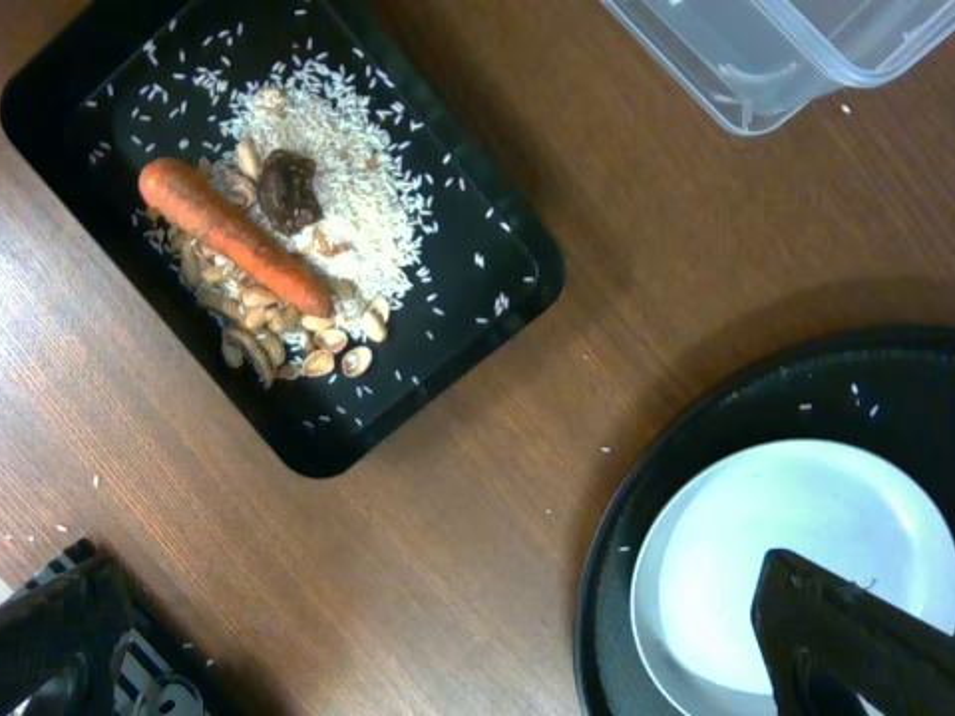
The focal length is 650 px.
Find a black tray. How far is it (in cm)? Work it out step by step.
Pixel: (62, 116)
Edges: (148, 298), (417, 74)
Span in pixels = sqrt((417 - 148)^2 + (298 - 74)^2) = 350 px
True span ≈ 19.2 cm
Depth = focal length * true span / span in pixels = 650 * 19.2 / 350 = 35.7 cm
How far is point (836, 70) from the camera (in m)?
0.26
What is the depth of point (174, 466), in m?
0.39
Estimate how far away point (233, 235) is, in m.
0.35
